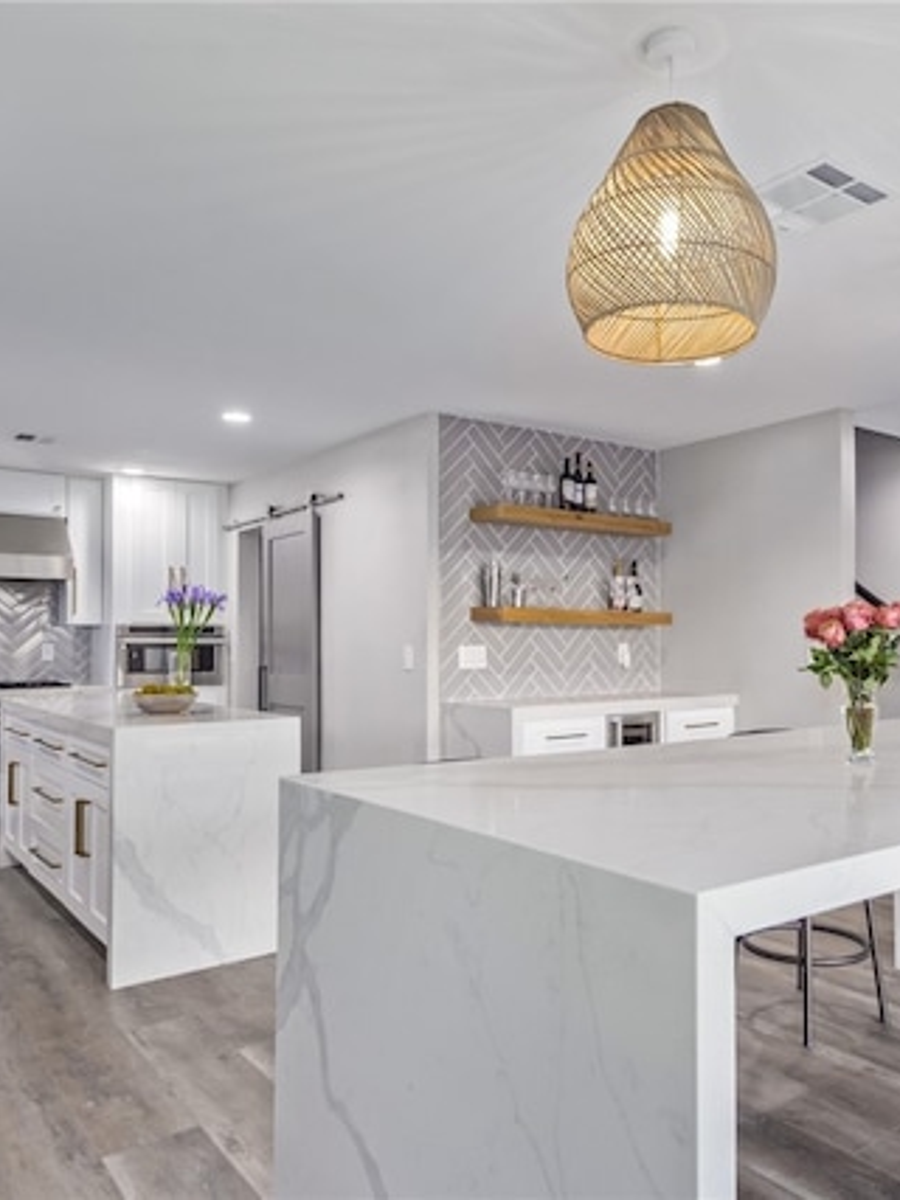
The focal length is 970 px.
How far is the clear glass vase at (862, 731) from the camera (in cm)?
225.0
